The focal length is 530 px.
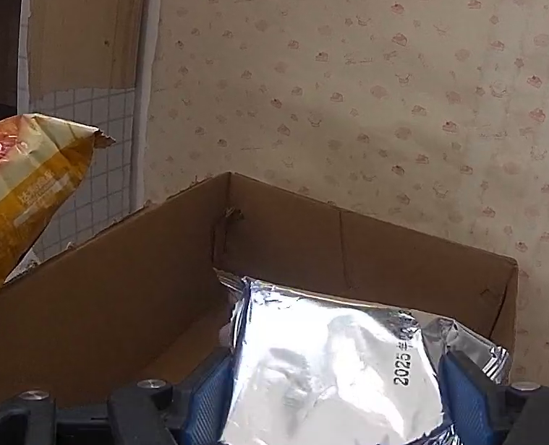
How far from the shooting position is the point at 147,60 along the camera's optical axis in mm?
491

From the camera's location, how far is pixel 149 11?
0.47 metres

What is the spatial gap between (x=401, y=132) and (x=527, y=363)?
219 millimetres

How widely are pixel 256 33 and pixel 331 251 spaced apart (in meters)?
0.19

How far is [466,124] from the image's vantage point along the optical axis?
0.36m

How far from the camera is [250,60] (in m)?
0.44

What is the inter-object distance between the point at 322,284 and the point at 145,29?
0.29 metres

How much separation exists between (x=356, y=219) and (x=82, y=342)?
0.665 feet

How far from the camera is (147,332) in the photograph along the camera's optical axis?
0.37m

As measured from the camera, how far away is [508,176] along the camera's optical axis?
362mm

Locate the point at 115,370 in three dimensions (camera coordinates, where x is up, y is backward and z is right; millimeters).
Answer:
(-97, -340, -108)

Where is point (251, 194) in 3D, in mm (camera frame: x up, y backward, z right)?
(21, -413, -18)

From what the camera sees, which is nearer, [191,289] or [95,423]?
[95,423]

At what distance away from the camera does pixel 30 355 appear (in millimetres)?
256

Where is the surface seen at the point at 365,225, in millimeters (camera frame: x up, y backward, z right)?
(-2, -377, 64)

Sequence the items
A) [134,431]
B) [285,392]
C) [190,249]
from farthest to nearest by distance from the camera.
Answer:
[190,249] → [285,392] → [134,431]

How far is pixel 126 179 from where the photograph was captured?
1.769ft

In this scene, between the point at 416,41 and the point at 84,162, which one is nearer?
the point at 84,162

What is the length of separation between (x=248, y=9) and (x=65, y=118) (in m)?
0.18

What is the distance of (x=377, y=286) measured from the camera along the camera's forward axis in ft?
1.27

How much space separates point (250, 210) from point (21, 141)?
26.0 cm

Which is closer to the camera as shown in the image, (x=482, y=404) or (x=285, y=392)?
(x=482, y=404)

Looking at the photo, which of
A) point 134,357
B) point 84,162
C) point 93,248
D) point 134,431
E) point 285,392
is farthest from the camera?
point 134,357
